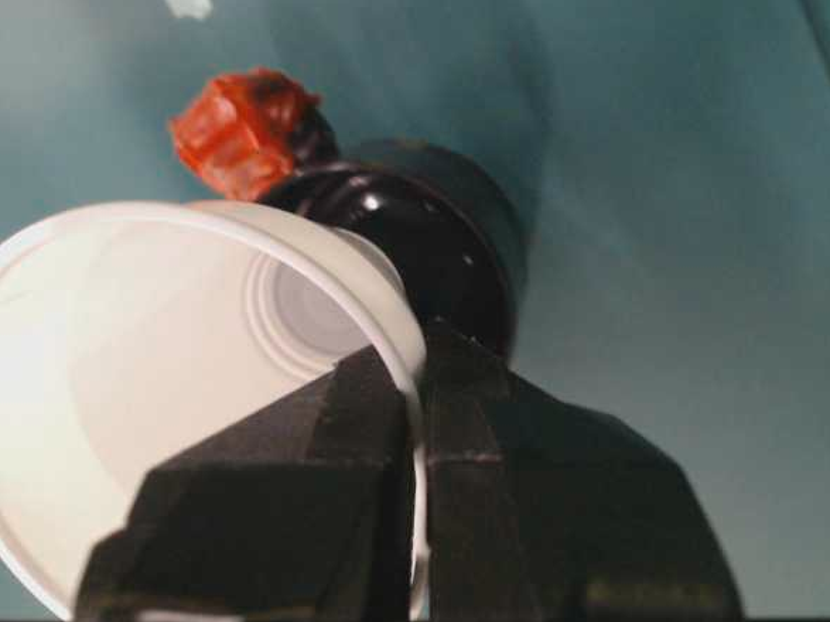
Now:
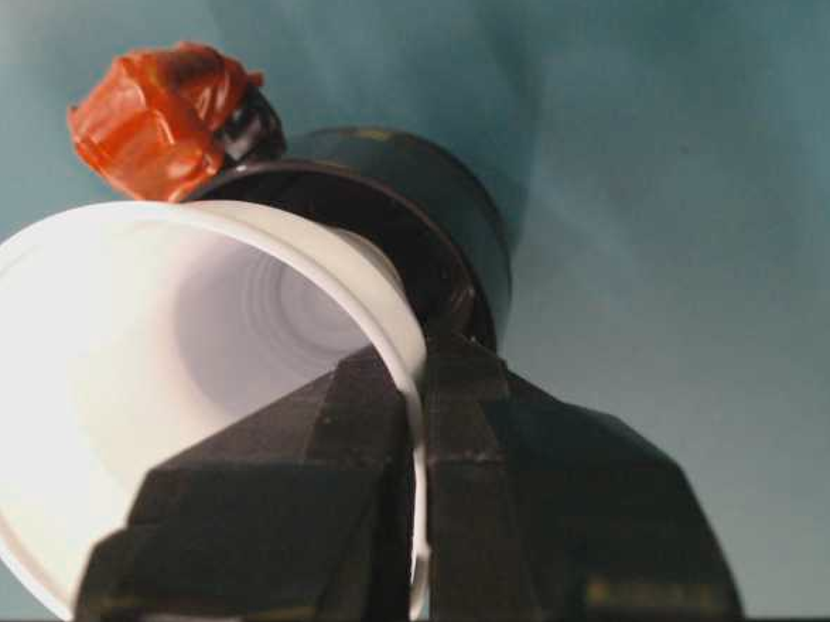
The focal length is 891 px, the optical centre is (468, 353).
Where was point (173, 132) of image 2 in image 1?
[257, 140]
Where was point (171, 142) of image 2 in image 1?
[256, 147]
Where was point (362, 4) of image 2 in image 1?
[403, 37]
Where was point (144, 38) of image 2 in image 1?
[217, 64]
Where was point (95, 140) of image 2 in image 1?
[195, 146]
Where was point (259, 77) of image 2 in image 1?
[317, 97]
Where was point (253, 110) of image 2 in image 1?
[312, 124]
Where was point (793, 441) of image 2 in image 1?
[772, 417]
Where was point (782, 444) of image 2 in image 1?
[762, 419]
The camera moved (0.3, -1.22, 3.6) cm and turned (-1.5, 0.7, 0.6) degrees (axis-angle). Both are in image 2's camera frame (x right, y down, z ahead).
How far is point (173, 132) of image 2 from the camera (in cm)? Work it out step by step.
In image 1: (257, 140)
Lens distortion: small
Without the rotation = (257, 140) rotated by (1.5, -0.7, -0.6) degrees = (242, 117)
Parallax in x = 242 - 173 = 69 px
Pixels from centre = 242 - 468 = -226 px
Depth = (focal length × move right - pixels from centre × move ahead) / parallax = (891 × 0.3 - (-226) × 3.6) / 69 = (267.3 - (-813.6)) / 69 = 1080.9 / 69 = 15.7 cm
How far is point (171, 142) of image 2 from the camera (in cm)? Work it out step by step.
In image 1: (256, 147)
Lens distortion: small
Without the rotation = (256, 147) rotated by (1.5, -0.7, -0.6) degrees = (241, 124)
Parallax in x = 241 - 171 = 70 px
Pixels from centre = 241 - 468 = -227 px
Depth = (focal length × move right - pixels from centre × move ahead) / parallax = (891 × 0.3 - (-227) × 3.6) / 70 = (267.3 - (-817.2)) / 70 = 1084.5 / 70 = 15.5 cm
